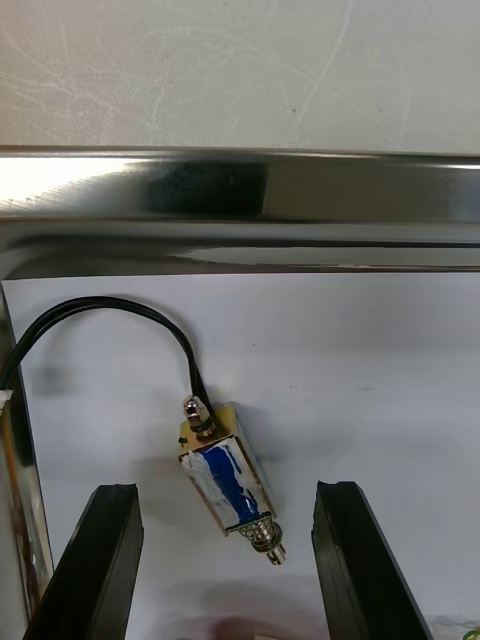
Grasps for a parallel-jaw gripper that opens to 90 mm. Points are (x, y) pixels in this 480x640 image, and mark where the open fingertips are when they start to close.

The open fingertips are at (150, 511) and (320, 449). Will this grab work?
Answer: Yes

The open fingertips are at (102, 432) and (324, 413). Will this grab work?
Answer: Yes

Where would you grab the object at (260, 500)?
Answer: [[178, 512], [300, 460]]

